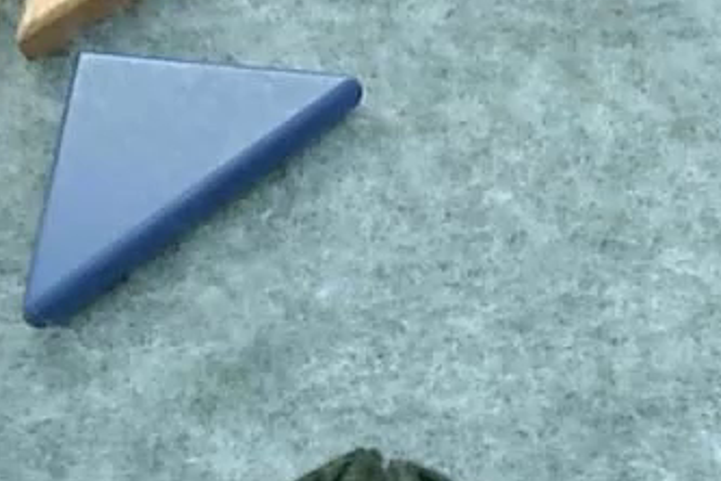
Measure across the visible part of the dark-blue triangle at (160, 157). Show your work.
True span ≈ 3.5 cm
Opposite edges: (83, 52), (205, 218)
Apparent span = √((205 − 83)² + (218 − 52)²) = 206 px
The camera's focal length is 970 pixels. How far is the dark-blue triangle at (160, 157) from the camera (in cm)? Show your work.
Depth = focal length × true span ÷ apparent span = 970 × 3.5 ÷ 206 = 16.5 cm
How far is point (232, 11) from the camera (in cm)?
17.7
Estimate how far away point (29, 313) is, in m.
0.149
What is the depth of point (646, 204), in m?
0.168
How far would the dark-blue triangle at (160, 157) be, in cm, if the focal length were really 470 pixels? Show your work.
Depth = focal length × true span ÷ apparent span = 470 × 3.5 ÷ 206 = 8.0 cm
